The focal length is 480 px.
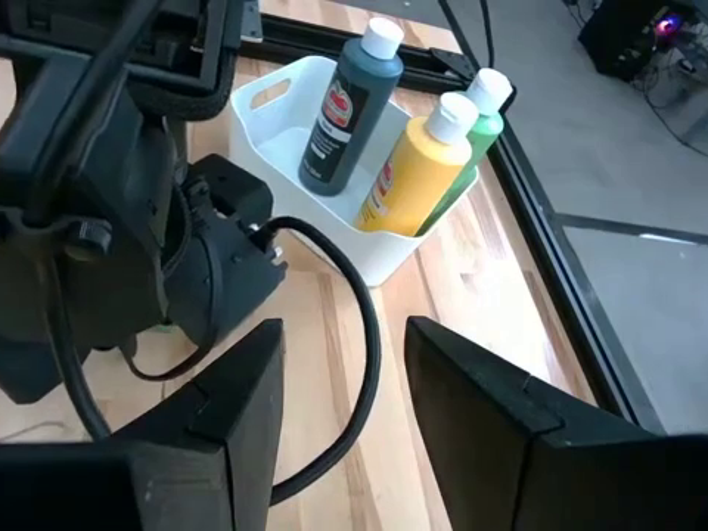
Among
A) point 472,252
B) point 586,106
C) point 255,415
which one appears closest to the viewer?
point 255,415

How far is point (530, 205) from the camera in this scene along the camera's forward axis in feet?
1.83

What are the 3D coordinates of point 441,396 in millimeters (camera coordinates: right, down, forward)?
(16, 24, 92)

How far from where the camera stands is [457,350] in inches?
3.59

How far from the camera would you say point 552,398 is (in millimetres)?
73

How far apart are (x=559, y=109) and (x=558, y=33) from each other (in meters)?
1.05

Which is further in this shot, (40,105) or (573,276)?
(573,276)

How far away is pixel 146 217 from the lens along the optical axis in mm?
132

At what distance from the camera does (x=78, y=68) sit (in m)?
0.13

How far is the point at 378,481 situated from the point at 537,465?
29.0cm

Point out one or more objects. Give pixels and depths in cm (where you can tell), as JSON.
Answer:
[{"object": "green bottle", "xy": [481, 108]}, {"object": "dark grey bottle", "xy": [345, 98], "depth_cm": 37.8}, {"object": "yellow-orange bottle", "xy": [419, 160], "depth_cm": 31.8}]

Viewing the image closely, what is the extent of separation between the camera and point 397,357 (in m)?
0.39

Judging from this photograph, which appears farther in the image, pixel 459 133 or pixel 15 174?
pixel 459 133

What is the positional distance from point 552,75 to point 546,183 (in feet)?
3.65

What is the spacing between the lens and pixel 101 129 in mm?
120

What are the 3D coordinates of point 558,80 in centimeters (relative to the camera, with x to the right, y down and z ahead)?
(122.1, -111.4, 300.1)

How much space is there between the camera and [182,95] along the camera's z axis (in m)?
0.15

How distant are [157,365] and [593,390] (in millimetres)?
367
